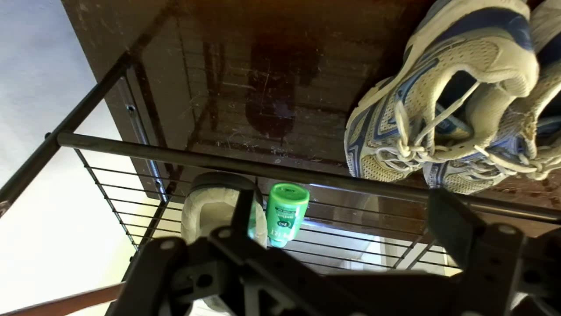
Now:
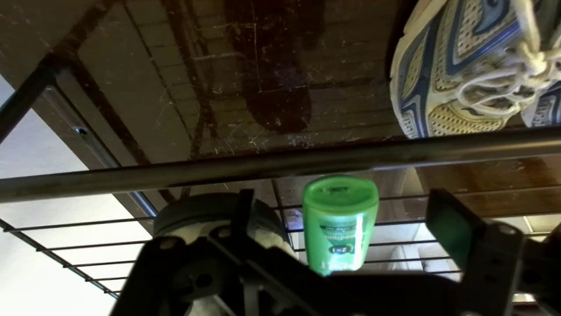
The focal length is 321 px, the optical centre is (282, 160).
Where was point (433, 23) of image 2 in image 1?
[371, 108]
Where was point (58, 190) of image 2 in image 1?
[137, 153]
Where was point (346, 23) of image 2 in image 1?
[325, 89]
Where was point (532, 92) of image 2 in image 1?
[418, 162]
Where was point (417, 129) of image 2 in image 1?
[354, 165]
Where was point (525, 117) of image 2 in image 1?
[425, 174]
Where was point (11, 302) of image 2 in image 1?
[16, 219]
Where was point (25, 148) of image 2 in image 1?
[56, 97]
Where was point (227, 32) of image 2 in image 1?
[249, 74]
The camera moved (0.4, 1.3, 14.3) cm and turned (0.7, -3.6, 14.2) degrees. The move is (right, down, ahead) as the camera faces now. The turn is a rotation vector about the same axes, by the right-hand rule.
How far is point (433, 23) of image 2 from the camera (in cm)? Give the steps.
In image 1: (371, 108)
Lens distortion: small
Without the rotation = (371, 108) rotated by (-0.7, 3.6, -14.2) degrees = (377, 88)
Disparity in y = 88 - 23 = 65 px
Pixels from centre = 88 - 160 = -72 px
Depth = (focal length * move down - pixels from centre * move ahead) / disparity = (321 * 1.3 - (-72) * 14.3) / 65 = (417.3 - (-1029.6)) / 65 = 1446.9 / 65 = 22.3 cm
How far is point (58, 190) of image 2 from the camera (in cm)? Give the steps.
In image 1: (137, 153)
Lens distortion: small
Without the rotation = (137, 153) rotated by (-0.7, 3.6, -14.2) degrees = (163, 189)
Disparity in x = 163 - 58 = 105 px
Pixels from centre = 163 - 282 = -119 px
Depth = (focal length * move right - pixels from centre * move ahead) / disparity = (321 * 0.4 - (-119) * 14.3) / 105 = (128.4 - (-1701.7)) / 105 = 1830.1 / 105 = 17.4 cm
